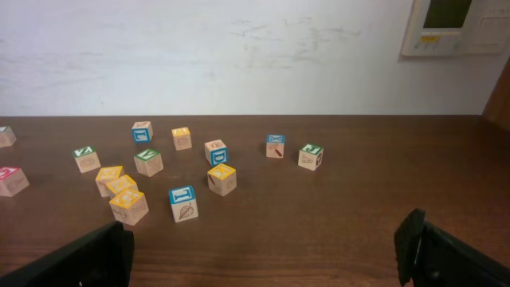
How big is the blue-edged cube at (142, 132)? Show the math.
Physical size ≈ 3.9 cm
Edge pixels: (141, 122), (143, 142)
Size in pixels = sqrt((143 - 141)^2 + (142 - 122)^2) = 20 px
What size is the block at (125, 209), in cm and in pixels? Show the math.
Physical size ≈ 4.5 cm
Edge pixels: (115, 218), (144, 195)
Size in pixels = sqrt((144 - 115)^2 + (218 - 195)^2) = 37 px
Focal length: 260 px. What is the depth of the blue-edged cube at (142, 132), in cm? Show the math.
Distance from the camera = focal length * physical size / size in pixels = 260 * 3.9 / 20 = 50.7 cm
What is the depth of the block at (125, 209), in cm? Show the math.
Distance from the camera = focal length * physical size / size in pixels = 260 * 4.5 / 37 = 31.6 cm
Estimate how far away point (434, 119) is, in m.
0.60
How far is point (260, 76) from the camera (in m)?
0.58
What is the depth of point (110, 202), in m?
0.31
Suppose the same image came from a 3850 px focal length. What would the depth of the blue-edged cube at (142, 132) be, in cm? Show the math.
Distance from the camera = focal length * physical size / size in pixels = 3850 * 3.9 / 20 = 750.8 cm
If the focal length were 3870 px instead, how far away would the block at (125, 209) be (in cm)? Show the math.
Distance from the camera = focal length * physical size / size in pixels = 3870 * 4.5 / 37 = 470.7 cm
